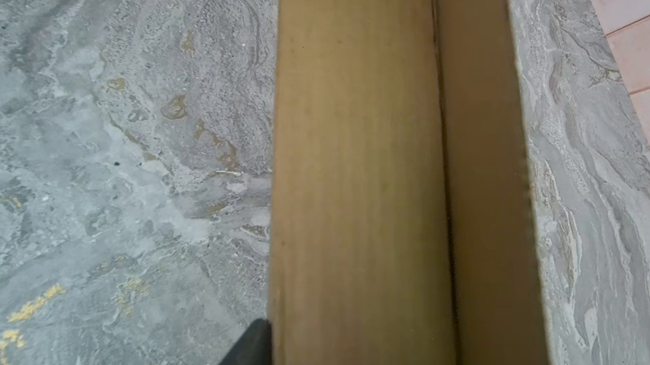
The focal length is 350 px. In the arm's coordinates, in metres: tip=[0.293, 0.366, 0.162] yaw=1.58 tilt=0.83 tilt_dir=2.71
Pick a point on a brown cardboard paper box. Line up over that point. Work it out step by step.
Brown cardboard paper box: at (411, 348)
Spot straight below the gripper: (367, 336)
Gap right in the image ≈ 0.008 m
Gap up in the image ≈ -0.001 m
Image right, in the arm's axes = (cos(yaw), sin(yaw)) = (cos(1.58), sin(1.58)) = (-0.009, 1.000)
Image up, in the arm's axes = (-sin(yaw), cos(yaw)) = (-1.000, -0.009)
Move = gap right * image right + gap up * image up = 0.008 * (-0.009, 1.000) + (-0.001) * (-1.000, -0.009) = (0.001, 0.008) m
Target = tip + move = (0.293, 0.366) + (0.001, 0.008) = (0.294, 0.374) m
Length of the move = sqrt(0.001^2 + 0.008^2) = 0.008 m
Already lined up (within 0.02 m)? 0.008 < 0.02, so yes
